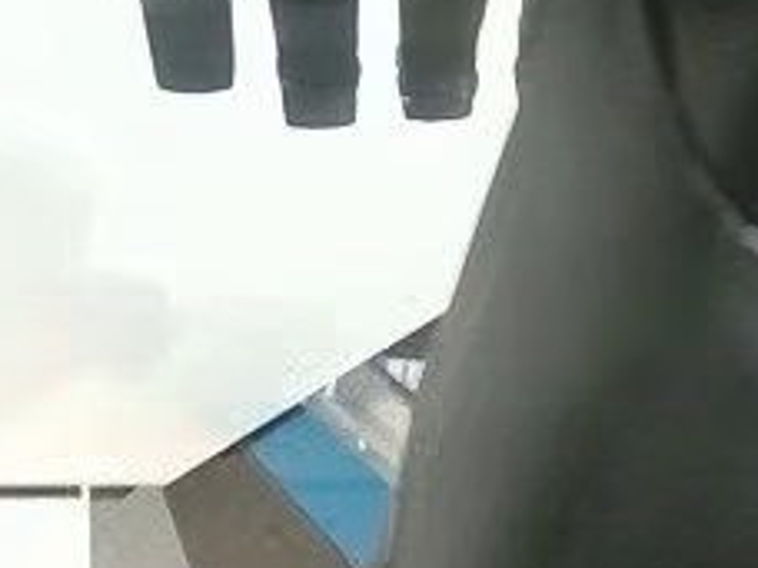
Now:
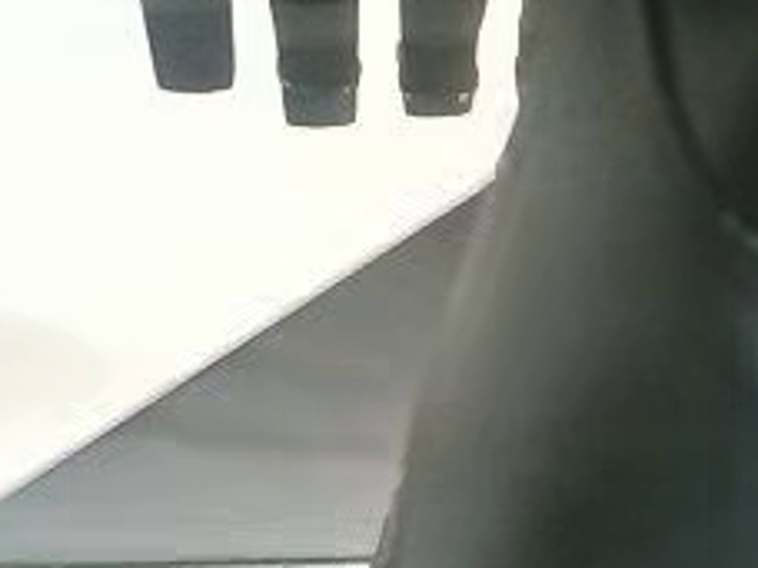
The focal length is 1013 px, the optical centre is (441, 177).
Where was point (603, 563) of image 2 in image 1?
on the gripper
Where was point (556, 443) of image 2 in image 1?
on the gripper
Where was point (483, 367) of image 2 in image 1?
on the gripper
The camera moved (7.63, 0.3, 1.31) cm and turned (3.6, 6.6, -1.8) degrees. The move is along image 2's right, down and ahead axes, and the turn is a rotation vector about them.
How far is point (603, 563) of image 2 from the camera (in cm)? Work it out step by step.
Same point in image 1: it moves with the camera, so can't triangulate
Depth ≈ 6.2 cm
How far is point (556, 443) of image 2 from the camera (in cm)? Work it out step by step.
Same point in image 1: it moves with the camera, so can't triangulate
Depth ≈ 6.3 cm
